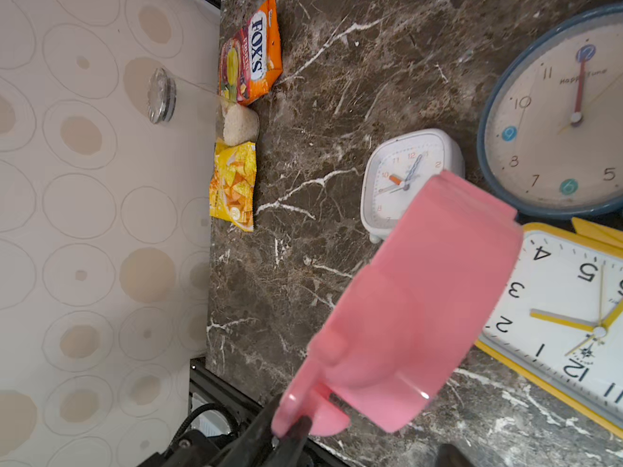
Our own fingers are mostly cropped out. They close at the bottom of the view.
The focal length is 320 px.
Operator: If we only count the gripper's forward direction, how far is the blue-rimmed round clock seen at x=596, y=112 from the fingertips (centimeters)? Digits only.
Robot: 17.2
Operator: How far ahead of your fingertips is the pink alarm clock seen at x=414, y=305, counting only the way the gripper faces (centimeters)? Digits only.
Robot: 2.3
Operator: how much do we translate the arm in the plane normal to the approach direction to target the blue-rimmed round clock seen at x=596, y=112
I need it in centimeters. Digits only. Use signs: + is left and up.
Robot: -18.2, 8.7
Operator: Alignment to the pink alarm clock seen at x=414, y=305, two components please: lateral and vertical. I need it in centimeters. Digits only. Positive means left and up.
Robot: -3.0, 3.8
